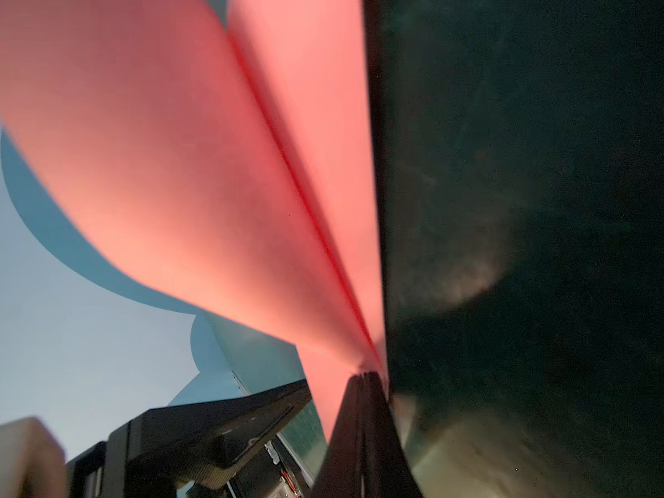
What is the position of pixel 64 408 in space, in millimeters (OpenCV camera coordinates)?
(-522, 291, 626)

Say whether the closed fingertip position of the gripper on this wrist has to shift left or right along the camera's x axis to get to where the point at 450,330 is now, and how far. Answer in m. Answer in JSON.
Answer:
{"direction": "right", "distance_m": 0.018}

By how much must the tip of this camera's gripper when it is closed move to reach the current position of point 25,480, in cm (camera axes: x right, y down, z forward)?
(-11.6, 3.2, 1.9)

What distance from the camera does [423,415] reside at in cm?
8.3

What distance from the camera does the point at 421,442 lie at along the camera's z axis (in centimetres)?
9.1

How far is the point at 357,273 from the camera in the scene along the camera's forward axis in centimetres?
7.8

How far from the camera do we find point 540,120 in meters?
0.03

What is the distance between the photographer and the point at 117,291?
0.67 metres

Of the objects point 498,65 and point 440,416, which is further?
point 440,416

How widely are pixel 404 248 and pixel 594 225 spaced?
0.03 meters

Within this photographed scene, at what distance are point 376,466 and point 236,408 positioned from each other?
0.12 metres

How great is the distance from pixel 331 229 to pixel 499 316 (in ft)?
0.15

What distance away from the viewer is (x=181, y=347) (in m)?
0.72

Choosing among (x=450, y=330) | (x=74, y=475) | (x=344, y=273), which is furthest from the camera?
(x=74, y=475)

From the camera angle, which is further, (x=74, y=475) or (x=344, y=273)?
(x=74, y=475)

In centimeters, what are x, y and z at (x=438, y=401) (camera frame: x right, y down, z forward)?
(2.8, 3.8, 7.4)

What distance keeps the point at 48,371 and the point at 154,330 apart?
17.2 cm

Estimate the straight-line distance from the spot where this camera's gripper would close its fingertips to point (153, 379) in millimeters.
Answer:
754

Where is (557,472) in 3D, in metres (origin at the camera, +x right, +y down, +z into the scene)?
(0.043, 0.040, 0.052)

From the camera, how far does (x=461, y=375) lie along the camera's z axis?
63mm

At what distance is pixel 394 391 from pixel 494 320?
5.3cm

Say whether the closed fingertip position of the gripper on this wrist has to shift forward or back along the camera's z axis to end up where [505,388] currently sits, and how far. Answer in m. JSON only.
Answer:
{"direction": "back", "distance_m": 0.043}

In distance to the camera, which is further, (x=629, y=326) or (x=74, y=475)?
(x=74, y=475)

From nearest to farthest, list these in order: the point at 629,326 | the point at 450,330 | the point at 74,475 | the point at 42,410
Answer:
the point at 629,326 → the point at 450,330 → the point at 74,475 → the point at 42,410

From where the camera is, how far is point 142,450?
13.3 centimetres

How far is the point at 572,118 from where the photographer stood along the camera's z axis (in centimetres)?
2.9

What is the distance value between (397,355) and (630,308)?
0.06 m
